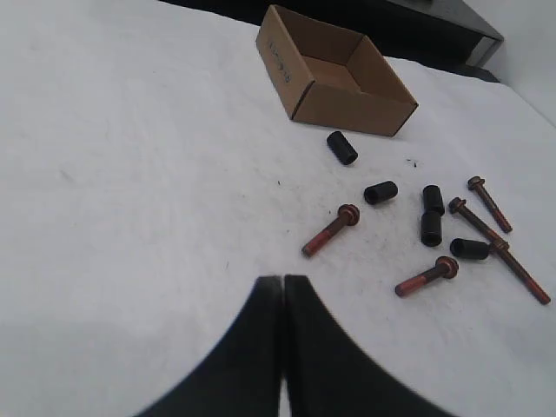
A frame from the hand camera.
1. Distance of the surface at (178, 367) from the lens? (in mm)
222 mm from the camera.
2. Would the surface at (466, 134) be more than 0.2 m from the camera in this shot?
Yep
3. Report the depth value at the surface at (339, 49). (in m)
About 0.567 m from the camera.
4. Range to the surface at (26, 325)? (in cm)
It's roughly 20.7 cm from the lens.
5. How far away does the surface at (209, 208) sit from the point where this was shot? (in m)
Estimated at 0.306 m.
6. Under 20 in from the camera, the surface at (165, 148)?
Yep
